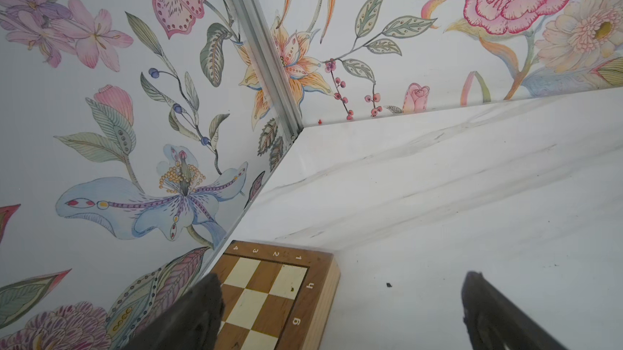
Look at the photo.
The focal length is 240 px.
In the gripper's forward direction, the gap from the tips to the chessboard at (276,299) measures 6 centimetres.
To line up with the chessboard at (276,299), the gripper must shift left.
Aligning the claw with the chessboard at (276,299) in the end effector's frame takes 5 centimetres left and 10 centimetres down.
